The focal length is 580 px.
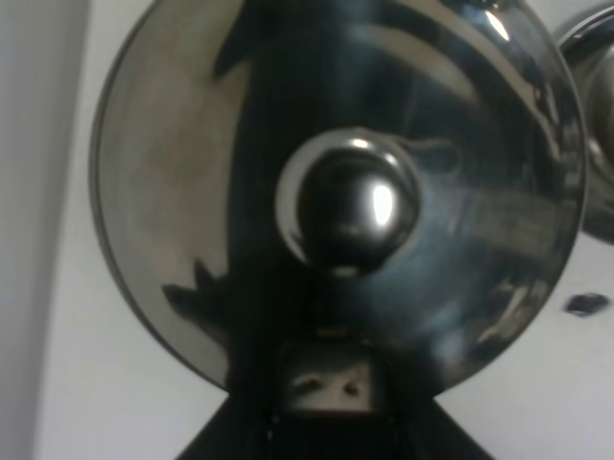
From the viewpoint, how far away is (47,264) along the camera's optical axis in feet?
1.307

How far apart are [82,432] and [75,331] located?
6.3 cm

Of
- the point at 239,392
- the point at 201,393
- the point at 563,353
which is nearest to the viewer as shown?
the point at 239,392

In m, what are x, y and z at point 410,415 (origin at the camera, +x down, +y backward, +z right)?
(0.029, -0.094, 0.016)

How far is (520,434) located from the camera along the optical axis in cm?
26.1

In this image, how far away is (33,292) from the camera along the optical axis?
39.2 centimetres

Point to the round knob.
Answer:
[357,203]

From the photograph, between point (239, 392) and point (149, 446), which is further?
point (149, 446)

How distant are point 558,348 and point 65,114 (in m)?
0.315

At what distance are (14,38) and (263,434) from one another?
331mm

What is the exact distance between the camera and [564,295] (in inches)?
9.89

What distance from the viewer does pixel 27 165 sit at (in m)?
0.367

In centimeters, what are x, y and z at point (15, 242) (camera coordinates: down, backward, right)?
(0.5, -37.1, -18.7)

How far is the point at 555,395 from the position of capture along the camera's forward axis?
0.834 ft

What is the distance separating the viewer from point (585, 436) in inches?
9.86

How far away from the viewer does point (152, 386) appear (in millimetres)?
341

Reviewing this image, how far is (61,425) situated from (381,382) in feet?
1.113

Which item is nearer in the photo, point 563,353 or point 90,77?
point 563,353
